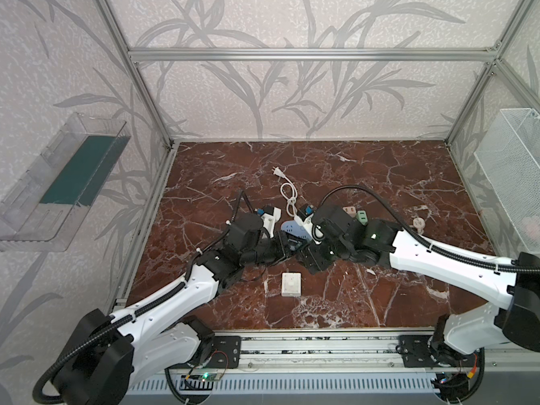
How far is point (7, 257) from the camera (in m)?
0.592
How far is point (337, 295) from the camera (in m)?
0.850
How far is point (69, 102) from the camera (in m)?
0.742
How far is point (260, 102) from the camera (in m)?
1.148
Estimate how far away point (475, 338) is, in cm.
57.2
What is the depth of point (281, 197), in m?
1.060
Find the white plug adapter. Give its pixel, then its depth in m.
(291, 282), 0.839 m
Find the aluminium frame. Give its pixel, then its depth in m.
(135, 56), 0.955 m
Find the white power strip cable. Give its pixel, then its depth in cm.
(289, 190), 107.8 cm
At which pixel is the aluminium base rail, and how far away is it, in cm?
(260, 353), 76.6 cm
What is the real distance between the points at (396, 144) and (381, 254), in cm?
79.5
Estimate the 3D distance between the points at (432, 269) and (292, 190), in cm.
63.3
